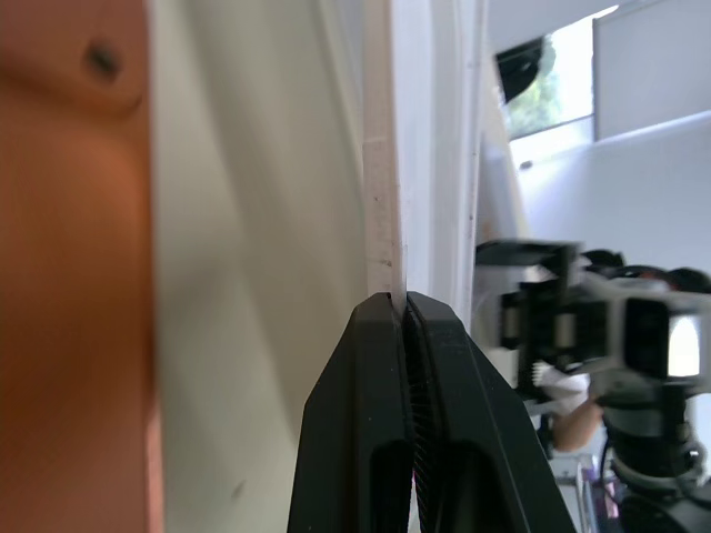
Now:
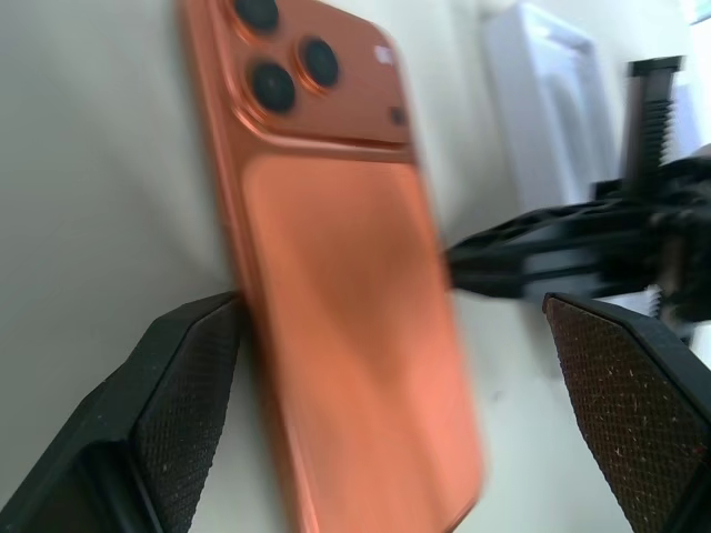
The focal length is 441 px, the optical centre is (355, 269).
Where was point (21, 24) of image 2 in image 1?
out of view
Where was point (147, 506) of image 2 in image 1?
on the gripper
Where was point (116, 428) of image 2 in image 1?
on the gripper
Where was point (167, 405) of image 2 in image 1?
on the gripper
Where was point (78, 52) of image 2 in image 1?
out of view
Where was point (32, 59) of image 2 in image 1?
out of view
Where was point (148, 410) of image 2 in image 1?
on the gripper
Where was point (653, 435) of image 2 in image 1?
on the gripper
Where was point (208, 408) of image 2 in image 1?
on the gripper
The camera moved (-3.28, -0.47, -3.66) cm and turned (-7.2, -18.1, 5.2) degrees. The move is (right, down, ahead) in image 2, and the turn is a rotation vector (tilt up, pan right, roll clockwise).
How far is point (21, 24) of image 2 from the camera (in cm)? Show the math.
Match in image 1: out of view, so can't triangulate
Depth ≈ 8.3 cm
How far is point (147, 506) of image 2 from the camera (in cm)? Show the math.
Match in image 1: it moves with the camera, so can't triangulate
Depth ≈ 5.8 cm
